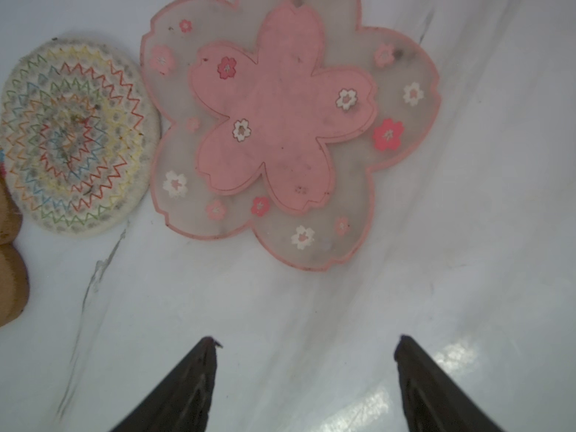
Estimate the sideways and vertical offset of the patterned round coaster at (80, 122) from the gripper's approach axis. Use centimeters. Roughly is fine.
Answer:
12 centimeters to the left, 7 centimeters up.
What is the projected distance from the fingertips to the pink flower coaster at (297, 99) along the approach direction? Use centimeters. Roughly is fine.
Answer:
Around 8 centimeters.
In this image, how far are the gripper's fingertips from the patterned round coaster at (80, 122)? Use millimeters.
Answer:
Around 165 millimeters.
